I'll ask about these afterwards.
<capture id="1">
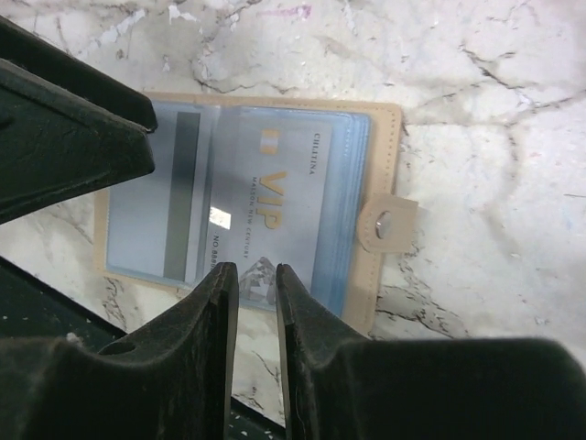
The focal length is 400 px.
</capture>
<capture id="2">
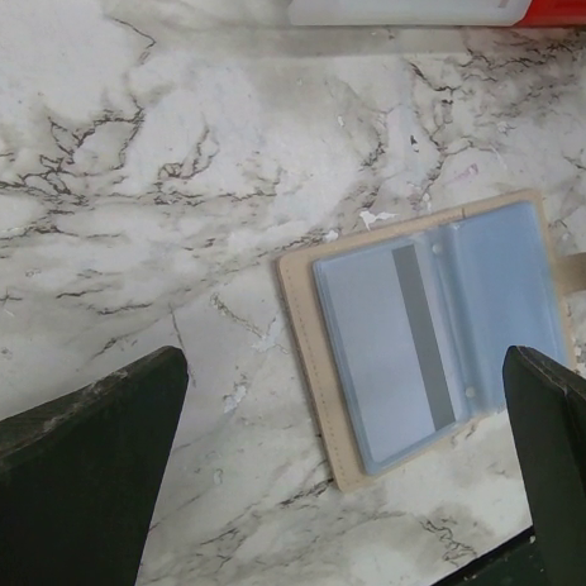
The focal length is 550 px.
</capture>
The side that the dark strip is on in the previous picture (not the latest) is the left.
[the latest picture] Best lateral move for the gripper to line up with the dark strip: right.
